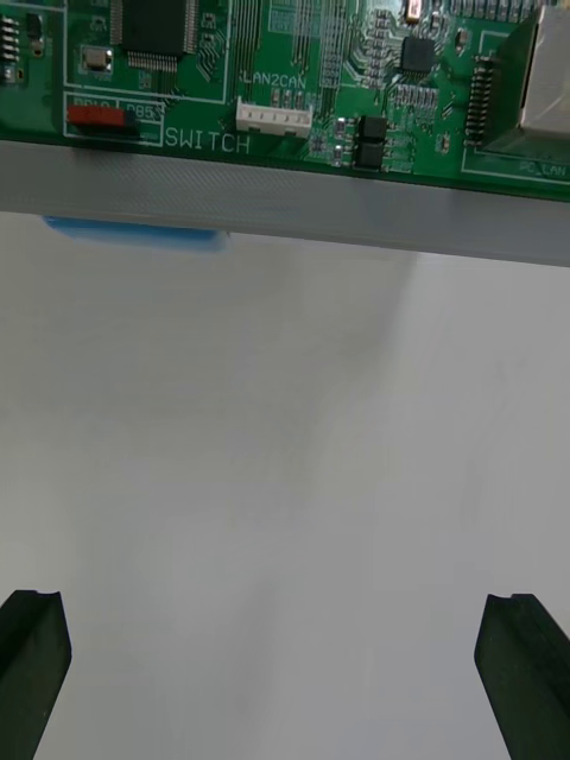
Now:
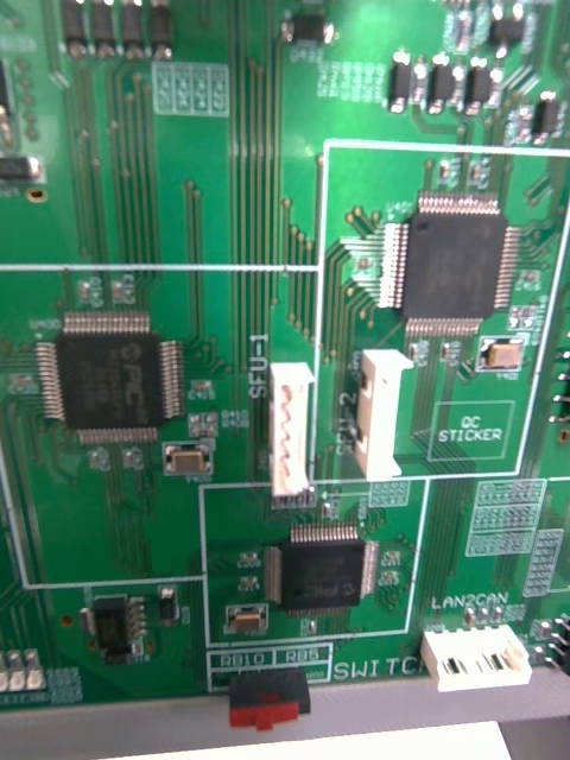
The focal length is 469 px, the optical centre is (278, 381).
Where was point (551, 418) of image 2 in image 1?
out of view
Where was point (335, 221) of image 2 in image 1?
out of view
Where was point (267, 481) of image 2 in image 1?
out of view
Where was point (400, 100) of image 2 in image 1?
out of view
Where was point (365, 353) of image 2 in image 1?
out of view
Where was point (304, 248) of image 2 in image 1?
out of view
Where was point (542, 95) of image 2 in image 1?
out of view
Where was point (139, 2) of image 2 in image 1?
out of view
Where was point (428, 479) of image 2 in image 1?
out of view
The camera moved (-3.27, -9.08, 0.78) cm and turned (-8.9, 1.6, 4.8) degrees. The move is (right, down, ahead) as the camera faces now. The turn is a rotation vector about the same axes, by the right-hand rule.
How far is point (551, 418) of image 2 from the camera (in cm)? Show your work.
Match in image 1: out of view, so can't triangulate
Depth ≈ 5.3 cm
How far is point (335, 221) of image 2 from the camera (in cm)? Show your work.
Match in image 1: out of view, so can't triangulate
Depth ≈ 4.4 cm
